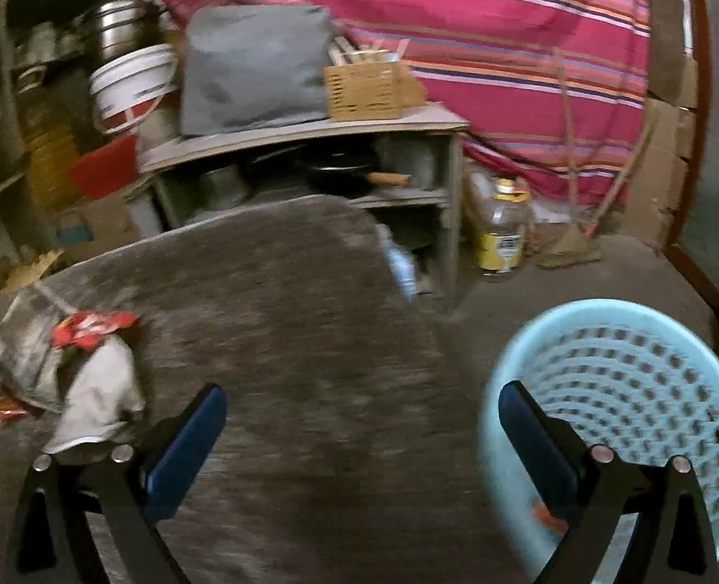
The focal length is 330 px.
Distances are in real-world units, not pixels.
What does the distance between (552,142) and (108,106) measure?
151.1 cm

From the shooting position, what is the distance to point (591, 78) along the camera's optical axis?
2.685 feet

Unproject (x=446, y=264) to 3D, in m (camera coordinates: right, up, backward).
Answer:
(0.236, 0.075, -0.883)

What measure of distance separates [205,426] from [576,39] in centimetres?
141.7

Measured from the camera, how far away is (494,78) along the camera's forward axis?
0.869 meters

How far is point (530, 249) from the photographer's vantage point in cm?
113.3

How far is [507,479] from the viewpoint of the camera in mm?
139

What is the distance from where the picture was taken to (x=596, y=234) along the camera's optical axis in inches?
47.74

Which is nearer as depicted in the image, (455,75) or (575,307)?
(575,307)

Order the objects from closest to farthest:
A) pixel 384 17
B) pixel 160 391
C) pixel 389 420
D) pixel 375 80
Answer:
pixel 389 420, pixel 160 391, pixel 375 80, pixel 384 17

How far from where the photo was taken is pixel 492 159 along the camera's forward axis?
1.067 metres

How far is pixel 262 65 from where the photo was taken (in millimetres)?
614

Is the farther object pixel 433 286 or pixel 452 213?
pixel 433 286

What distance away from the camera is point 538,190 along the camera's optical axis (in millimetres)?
1123

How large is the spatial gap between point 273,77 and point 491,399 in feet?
2.523

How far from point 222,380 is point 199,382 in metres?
0.020

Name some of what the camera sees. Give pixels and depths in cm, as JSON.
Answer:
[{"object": "yellow label", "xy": [494, 252], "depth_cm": 99.0}, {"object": "light-blue perforated basket", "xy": [624, 369], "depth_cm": 24.6}, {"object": "woven box", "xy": [368, 86], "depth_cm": 61.3}, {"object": "white bucket", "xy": [129, 86], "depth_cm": 64.8}, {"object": "striped red cloth", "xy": [441, 13], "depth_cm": 73.0}]

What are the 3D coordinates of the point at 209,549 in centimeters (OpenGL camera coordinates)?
(-8.3, -14.2, -12.8)
